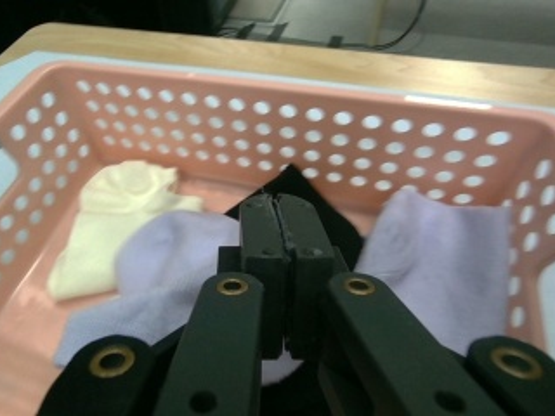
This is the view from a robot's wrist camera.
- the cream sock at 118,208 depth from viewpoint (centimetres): 24
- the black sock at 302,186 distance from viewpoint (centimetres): 24
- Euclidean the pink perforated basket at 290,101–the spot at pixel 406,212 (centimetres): 9
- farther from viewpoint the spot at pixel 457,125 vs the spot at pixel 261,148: spot at pixel 261,148
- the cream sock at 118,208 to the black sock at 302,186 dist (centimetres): 12
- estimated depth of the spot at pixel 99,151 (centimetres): 27
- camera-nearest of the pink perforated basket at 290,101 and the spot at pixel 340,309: spot at pixel 340,309
